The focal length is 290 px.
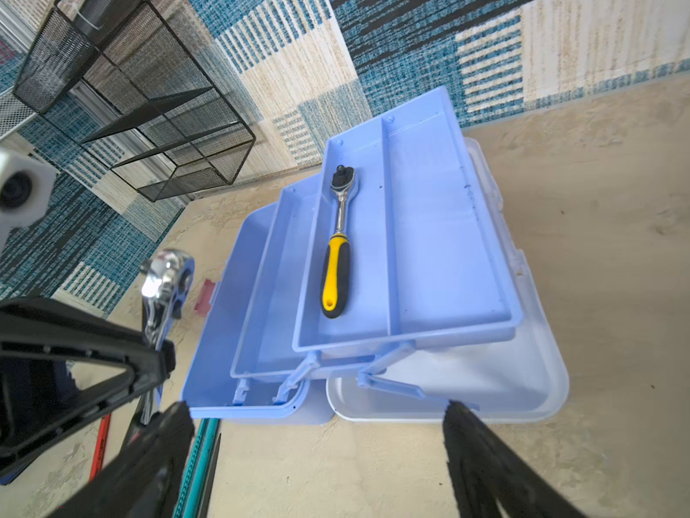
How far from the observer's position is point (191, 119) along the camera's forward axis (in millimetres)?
603

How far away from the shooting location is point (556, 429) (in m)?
0.215

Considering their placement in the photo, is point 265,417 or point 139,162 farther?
point 139,162

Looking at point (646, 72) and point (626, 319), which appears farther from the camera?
point (646, 72)

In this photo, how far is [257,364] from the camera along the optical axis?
0.839ft

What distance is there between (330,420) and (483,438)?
9.08 inches

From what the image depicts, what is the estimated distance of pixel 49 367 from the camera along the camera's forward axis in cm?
13.5

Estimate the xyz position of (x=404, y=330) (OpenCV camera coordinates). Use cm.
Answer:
(3.4, 4.0, 17.7)

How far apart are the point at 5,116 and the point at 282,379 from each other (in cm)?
79.4

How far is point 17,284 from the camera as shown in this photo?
0.551 meters

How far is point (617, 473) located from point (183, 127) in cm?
79.3

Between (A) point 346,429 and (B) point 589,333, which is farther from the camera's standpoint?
(A) point 346,429

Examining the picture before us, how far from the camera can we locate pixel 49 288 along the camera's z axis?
59.4 cm

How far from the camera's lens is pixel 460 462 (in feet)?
0.294

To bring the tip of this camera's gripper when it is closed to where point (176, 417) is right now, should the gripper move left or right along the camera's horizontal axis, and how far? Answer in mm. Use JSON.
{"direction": "left", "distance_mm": 40}

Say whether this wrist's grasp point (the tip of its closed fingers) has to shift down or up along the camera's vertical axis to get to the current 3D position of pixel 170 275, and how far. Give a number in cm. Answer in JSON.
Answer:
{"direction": "up", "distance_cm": 4.2}

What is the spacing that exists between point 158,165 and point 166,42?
0.331 meters

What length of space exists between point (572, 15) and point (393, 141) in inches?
9.99

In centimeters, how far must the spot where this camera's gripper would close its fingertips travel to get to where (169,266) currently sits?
9.7

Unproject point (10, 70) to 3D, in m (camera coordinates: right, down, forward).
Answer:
(-0.705, -0.373, 0.541)

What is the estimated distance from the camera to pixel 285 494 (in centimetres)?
26.0

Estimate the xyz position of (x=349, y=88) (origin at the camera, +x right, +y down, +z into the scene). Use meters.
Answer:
(0.005, -0.263, 0.480)

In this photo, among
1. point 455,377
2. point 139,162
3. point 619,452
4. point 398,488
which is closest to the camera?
point 619,452

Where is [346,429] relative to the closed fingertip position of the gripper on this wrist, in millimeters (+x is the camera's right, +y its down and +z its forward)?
(11, 97, 176)

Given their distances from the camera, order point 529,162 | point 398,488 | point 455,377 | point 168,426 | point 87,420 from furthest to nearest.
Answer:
point 529,162 → point 455,377 → point 398,488 → point 87,420 → point 168,426

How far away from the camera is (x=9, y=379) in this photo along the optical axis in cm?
11.3

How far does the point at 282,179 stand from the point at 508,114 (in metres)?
0.410
